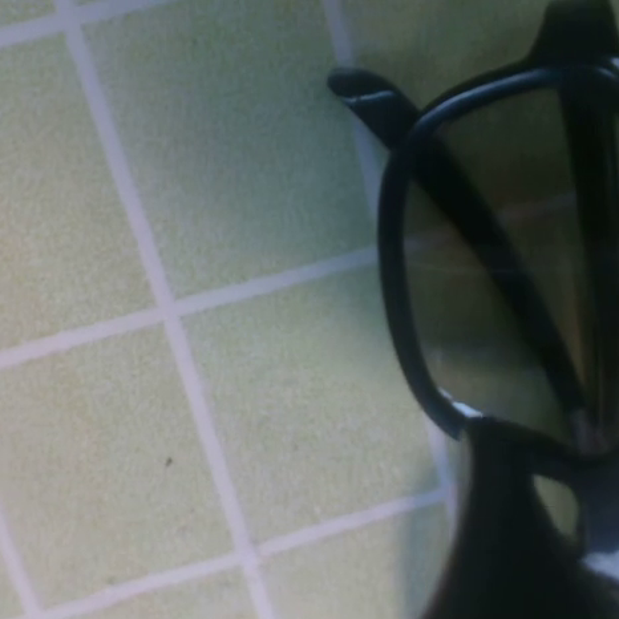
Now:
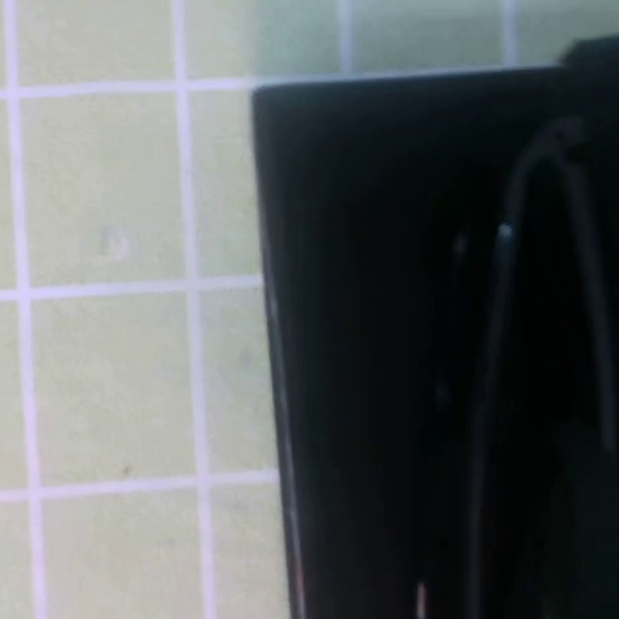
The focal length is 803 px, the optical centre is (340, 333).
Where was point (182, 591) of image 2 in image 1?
out of view
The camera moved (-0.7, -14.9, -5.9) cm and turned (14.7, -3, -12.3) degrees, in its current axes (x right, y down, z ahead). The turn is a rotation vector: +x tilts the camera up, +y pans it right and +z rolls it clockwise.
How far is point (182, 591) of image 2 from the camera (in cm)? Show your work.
Match in image 1: out of view, so can't triangulate
Depth ≈ 19.0 cm
